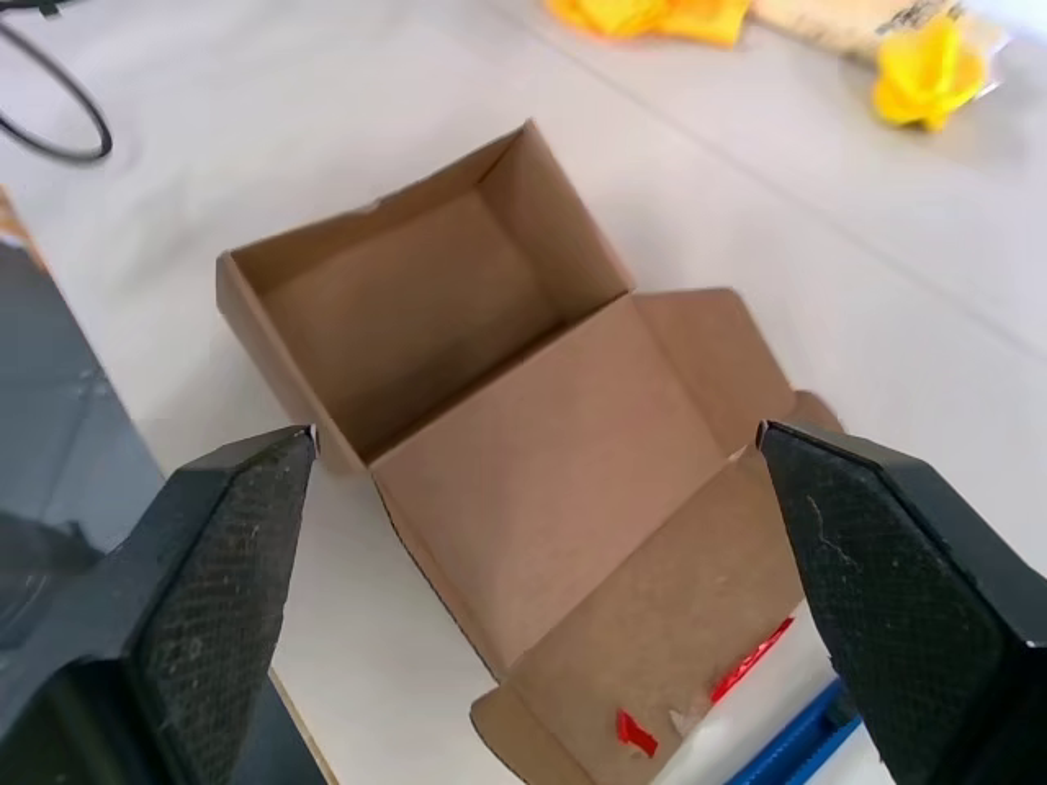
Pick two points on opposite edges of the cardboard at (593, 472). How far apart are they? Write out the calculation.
True span ≈ 23.3 cm
Edge pixels: (418, 183), (718, 678)
Span in pixels = √((718 − 418)² + (678 − 183)²) = 579 px
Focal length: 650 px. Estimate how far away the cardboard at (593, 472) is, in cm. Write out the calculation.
Depth = focal length × true span / span in pixels = 650 × 23.3 / 579 = 26.2 cm
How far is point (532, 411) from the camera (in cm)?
24.3
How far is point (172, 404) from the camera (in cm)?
30.4
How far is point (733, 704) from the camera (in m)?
0.240
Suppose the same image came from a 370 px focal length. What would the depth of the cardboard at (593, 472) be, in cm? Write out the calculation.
Depth = focal length × true span / span in pixels = 370 × 23.3 / 579 = 14.9 cm
